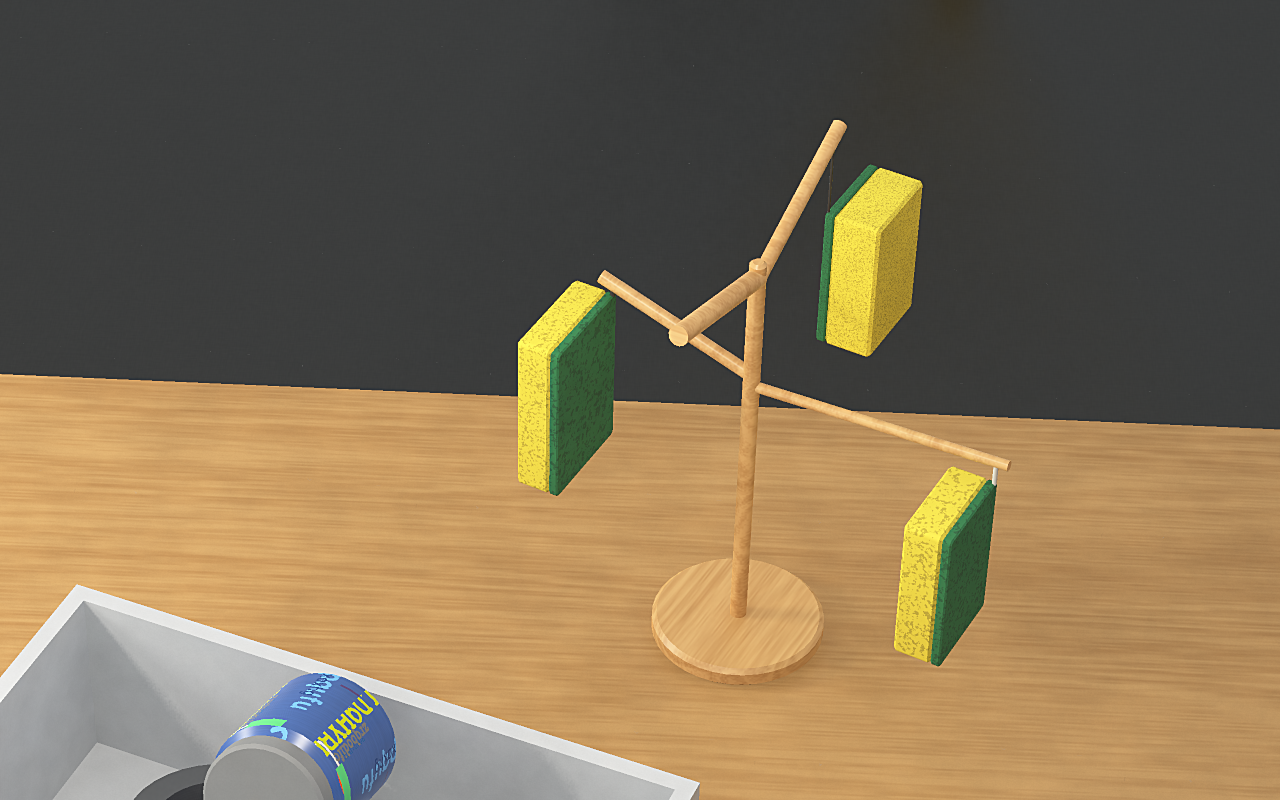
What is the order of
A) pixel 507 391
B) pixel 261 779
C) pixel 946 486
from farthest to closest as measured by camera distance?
pixel 507 391
pixel 946 486
pixel 261 779

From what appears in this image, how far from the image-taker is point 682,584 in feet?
7.708

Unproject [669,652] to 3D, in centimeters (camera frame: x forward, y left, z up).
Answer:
(230.7, -1.9, -15.9)

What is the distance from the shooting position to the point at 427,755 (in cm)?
212.4

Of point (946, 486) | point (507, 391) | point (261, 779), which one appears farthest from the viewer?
point (507, 391)

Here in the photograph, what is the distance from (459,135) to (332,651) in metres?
2.078

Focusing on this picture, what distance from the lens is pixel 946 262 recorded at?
4167 millimetres

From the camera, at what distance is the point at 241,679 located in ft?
7.057

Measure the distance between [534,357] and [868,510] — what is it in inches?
13.34

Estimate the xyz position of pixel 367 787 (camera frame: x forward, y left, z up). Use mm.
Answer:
(2050, 152, -217)

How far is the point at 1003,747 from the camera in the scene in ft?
7.419

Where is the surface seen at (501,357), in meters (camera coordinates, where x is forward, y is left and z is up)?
(4.011, 0.152, 0.047)

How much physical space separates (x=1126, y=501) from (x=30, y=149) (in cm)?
214.8

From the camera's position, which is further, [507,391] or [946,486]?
[507,391]

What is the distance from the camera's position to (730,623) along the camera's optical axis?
2.322m

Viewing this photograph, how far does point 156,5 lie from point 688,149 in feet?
2.345

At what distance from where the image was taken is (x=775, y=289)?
411.9 cm

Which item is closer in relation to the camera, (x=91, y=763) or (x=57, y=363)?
(x=91, y=763)

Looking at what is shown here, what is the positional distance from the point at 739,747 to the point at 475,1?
2428mm

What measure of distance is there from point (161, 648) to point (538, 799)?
0.805 feet

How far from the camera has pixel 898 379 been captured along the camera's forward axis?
3999 millimetres

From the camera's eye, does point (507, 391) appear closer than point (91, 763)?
No

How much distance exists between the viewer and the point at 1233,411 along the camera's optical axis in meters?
3.971
